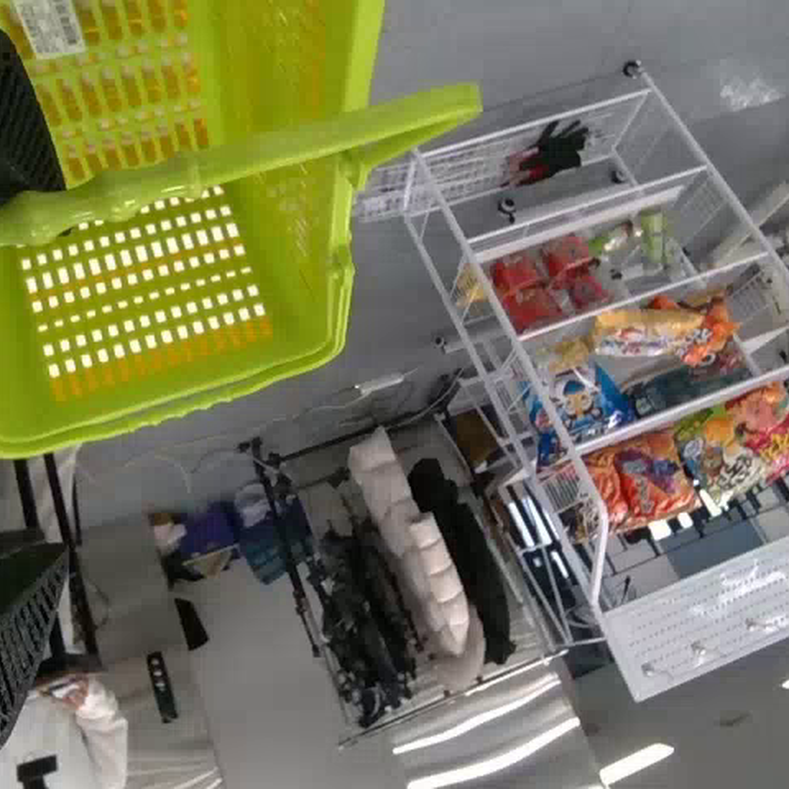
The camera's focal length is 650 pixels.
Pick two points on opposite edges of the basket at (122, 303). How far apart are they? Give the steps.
Physical size ≈ 25.0 cm
Edges: (87, 53), (205, 407)
Size in pixels = √((205 - 87)² + (407 - 53)²) = 373 px
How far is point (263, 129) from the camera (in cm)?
39.0
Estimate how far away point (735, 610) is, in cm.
148.9
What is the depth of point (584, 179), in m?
2.18
